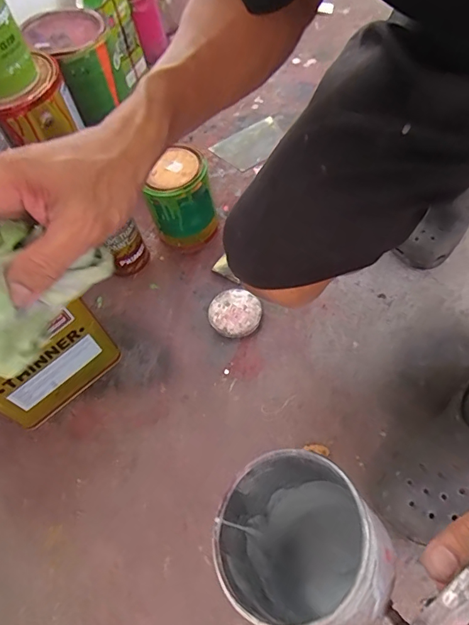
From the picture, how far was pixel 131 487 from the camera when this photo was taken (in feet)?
1.821

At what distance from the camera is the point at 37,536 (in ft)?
1.790

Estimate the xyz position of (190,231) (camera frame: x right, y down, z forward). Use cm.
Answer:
(-7.0, -12.8, 69.9)

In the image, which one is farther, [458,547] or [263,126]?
[263,126]

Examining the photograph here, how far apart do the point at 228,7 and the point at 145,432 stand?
0.482m

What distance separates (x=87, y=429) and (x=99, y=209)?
0.405 m

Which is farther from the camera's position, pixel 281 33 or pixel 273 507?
pixel 281 33

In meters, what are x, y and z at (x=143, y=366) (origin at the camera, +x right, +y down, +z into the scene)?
(-0.131, 0.078, 0.641)

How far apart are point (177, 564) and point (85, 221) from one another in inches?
16.19

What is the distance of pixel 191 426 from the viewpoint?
58.5cm

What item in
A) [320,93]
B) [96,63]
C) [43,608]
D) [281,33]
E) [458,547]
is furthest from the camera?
[96,63]

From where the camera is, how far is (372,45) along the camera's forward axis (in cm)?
44.3

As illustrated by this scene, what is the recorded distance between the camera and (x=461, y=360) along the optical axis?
578 mm

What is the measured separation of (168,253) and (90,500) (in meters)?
0.388

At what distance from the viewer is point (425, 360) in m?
0.583

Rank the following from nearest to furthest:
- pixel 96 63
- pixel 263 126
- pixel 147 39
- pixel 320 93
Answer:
pixel 320 93
pixel 96 63
pixel 263 126
pixel 147 39

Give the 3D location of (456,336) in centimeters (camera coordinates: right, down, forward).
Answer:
(29.9, 3.3, 59.9)

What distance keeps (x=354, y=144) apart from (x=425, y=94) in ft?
0.245

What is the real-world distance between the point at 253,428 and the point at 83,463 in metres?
0.224

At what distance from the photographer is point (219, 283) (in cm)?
69.6

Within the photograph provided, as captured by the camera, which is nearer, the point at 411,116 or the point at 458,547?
the point at 458,547

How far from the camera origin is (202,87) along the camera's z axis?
334 mm

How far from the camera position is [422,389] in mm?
562
